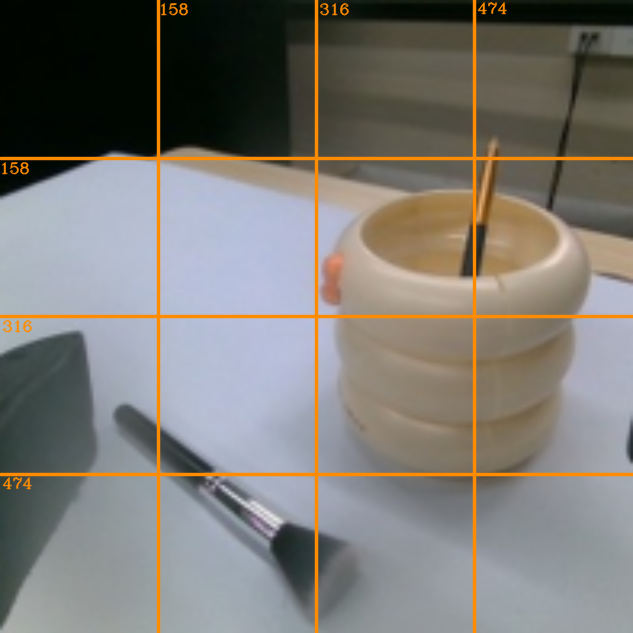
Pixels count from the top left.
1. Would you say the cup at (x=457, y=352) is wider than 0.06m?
Yes
